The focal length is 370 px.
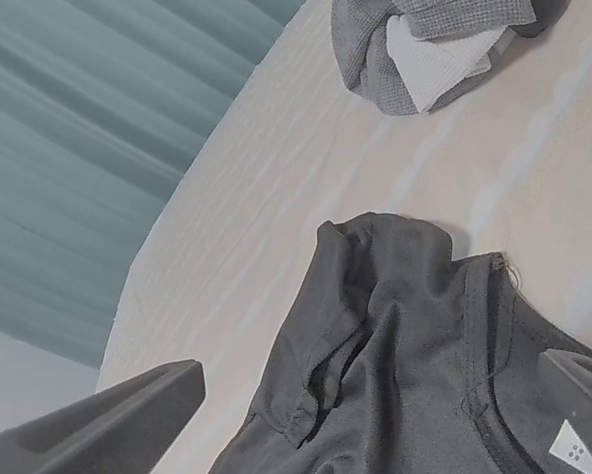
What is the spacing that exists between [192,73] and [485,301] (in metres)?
1.479

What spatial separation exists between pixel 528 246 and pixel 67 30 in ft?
5.418

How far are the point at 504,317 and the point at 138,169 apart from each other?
1676mm

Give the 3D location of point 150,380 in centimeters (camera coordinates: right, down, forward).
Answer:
(-3.5, 3.4, 8.5)

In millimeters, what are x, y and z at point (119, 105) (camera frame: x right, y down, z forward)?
(-746, -512, 1410)

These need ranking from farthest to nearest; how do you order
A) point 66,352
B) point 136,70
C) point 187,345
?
point 66,352, point 136,70, point 187,345

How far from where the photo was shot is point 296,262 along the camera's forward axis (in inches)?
13.59

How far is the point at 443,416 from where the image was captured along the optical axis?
0.160m

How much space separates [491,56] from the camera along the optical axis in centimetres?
20.9

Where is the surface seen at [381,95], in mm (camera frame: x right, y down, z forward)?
(72, -120, 293)

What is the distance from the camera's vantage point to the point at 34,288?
192.3cm

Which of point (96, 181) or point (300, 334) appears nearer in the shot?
point (300, 334)

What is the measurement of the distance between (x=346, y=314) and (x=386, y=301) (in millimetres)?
26

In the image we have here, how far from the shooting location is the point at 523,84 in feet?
0.625

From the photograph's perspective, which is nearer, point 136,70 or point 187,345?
point 187,345

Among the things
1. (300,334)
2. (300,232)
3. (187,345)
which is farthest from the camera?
(187,345)

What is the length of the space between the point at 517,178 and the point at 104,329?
243.0 cm

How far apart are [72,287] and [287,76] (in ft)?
6.062

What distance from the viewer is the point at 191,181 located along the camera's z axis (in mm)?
1109

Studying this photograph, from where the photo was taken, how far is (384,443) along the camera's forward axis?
18.2 cm

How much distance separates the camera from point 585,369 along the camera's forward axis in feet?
0.228

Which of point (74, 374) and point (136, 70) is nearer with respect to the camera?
point (136, 70)

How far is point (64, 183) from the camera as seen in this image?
62.35 inches
